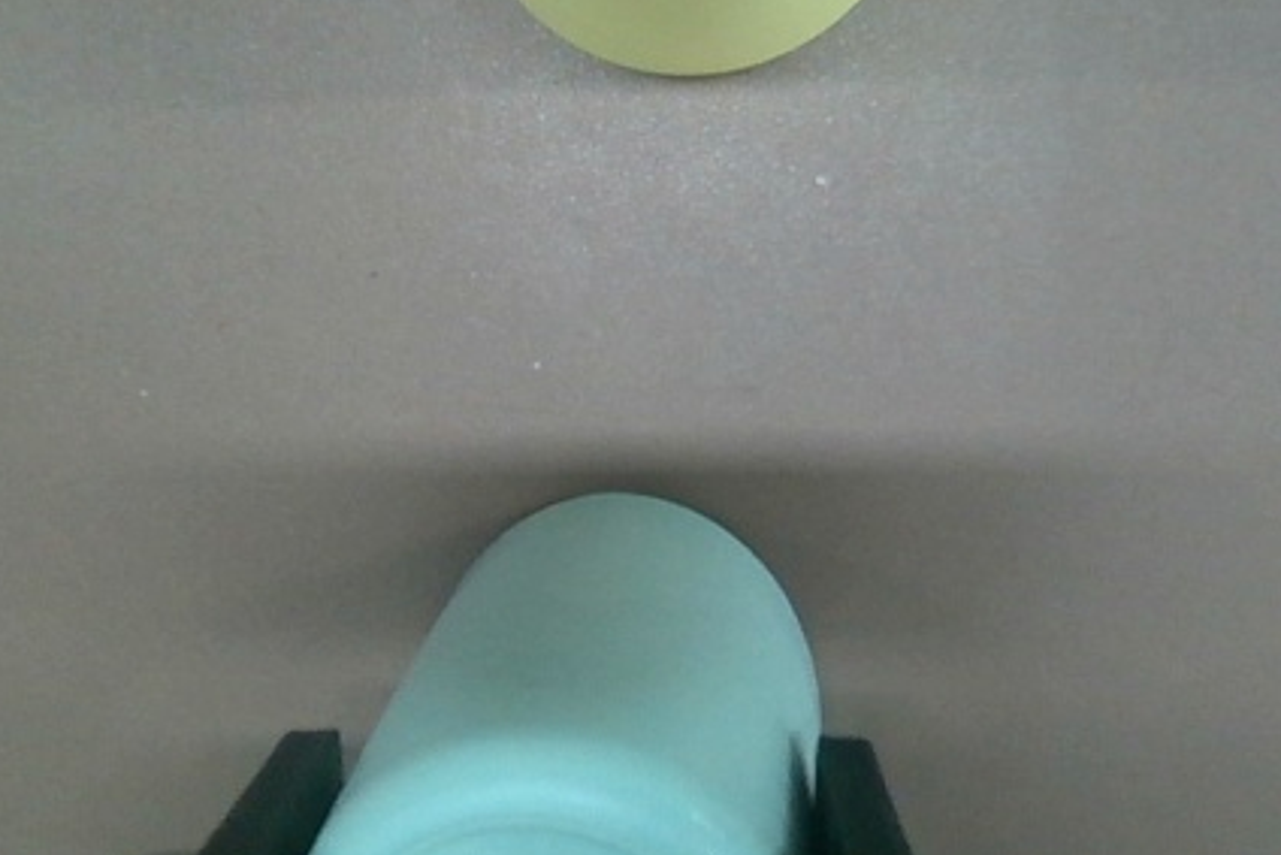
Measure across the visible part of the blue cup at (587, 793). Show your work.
True size ≈ 5.4 cm
Endpoints: (345, 793), (808, 793)
Apparent size = 808 - 345 = 463 px
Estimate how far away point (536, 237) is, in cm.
19.6
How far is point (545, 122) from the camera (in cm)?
19.5
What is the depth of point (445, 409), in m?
0.198
